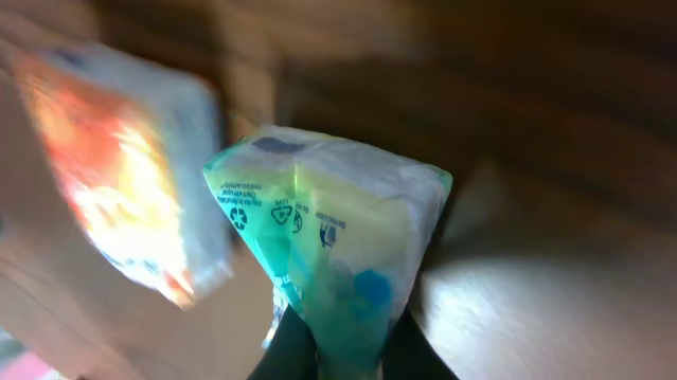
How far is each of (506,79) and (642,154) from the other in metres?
0.027

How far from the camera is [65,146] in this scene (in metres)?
0.096

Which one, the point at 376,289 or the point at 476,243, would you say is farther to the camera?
the point at 476,243

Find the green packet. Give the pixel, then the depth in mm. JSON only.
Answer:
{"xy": [330, 233], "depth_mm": 65}

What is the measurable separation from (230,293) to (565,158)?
0.445ft

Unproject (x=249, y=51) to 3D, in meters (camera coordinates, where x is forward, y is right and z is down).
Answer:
(0.089, -0.023, -0.036)

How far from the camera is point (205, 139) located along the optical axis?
0.308 feet

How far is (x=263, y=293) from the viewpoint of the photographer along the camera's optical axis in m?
0.139

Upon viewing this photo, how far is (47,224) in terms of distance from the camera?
0.219 metres

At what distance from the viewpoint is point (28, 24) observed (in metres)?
0.127

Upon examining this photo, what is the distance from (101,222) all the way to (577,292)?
0.438ft

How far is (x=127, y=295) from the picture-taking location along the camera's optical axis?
0.211m

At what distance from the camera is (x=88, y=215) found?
0.353 ft

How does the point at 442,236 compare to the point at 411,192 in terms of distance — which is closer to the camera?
the point at 411,192

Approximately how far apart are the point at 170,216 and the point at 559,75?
0.094 metres

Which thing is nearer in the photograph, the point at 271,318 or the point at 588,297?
the point at 588,297

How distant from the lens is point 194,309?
176mm

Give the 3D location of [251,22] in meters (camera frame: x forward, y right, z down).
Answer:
(0.084, -0.021, -0.041)

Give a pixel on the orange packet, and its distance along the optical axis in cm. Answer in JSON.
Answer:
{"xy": [118, 180], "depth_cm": 9.2}
